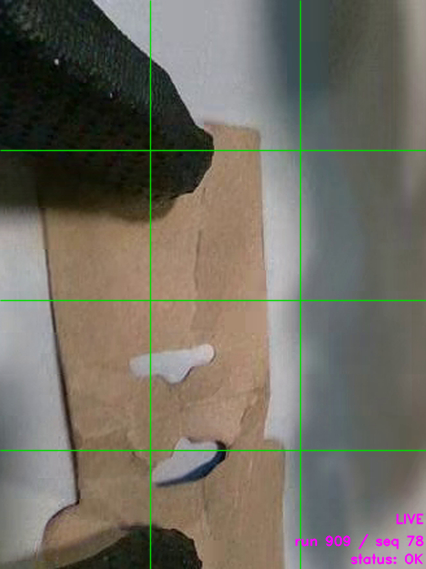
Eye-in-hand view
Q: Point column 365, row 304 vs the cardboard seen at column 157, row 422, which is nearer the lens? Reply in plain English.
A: It's the cardboard seen at column 157, row 422.
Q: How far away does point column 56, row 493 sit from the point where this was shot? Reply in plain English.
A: It's about 9.6 centimeters away.
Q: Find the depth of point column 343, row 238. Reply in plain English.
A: 14.2 centimeters.
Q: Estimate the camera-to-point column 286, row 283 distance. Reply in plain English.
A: Close to 12.9 centimeters.
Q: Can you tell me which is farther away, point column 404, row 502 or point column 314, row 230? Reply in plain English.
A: It would be point column 404, row 502.
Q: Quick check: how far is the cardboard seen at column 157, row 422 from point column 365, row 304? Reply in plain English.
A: About 7.2 centimeters, straight-line.
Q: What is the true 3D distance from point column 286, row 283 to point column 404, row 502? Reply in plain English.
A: It comes to 9.5 centimeters.
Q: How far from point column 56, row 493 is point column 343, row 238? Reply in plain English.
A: I'd say 9.5 centimeters.
